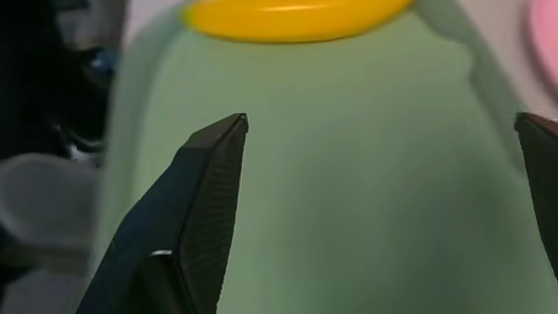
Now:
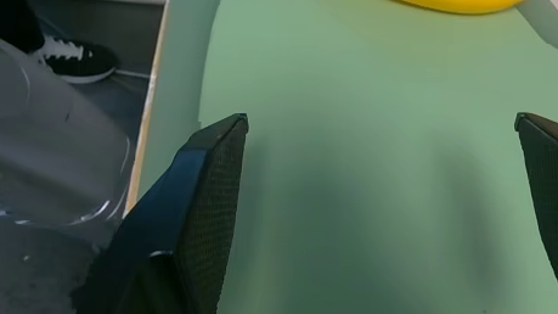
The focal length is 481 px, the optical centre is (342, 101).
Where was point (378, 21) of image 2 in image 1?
[284, 68]
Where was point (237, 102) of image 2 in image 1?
hidden
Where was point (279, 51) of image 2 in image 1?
[203, 124]
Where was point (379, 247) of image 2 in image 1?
[283, 265]
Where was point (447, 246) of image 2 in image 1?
[338, 251]
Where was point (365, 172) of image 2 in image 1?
[272, 206]
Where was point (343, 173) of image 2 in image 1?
[254, 212]
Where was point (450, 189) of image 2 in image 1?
[342, 202]
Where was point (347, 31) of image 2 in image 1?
[257, 86]
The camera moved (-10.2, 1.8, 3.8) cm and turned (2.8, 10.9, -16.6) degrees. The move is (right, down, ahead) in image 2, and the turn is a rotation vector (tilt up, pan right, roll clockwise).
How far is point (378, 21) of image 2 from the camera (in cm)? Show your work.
Same point in image 1: (284, 68)
Lens distortion: small
With the camera's turn undone = (284, 68) rotated by (-2.8, -10.9, 16.6) degrees = (199, 61)
Parallax in x = 199 − 378 = -179 px
Pixels from centre = 199 − 342 = -143 px
Depth = (focal length × move right − pixels from centre × move ahead) ÷ parallax = (481 × (-10.2) − (-143) × 3.8) ÷ (-179) = (-4906.2 − (-543.4)) ÷ (-179) = -4362.8 ÷ (-179) = 24.4 cm
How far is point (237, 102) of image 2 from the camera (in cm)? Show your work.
Same point in image 1: hidden, so can't triangulate
Estimated depth ≈ 19.3 cm
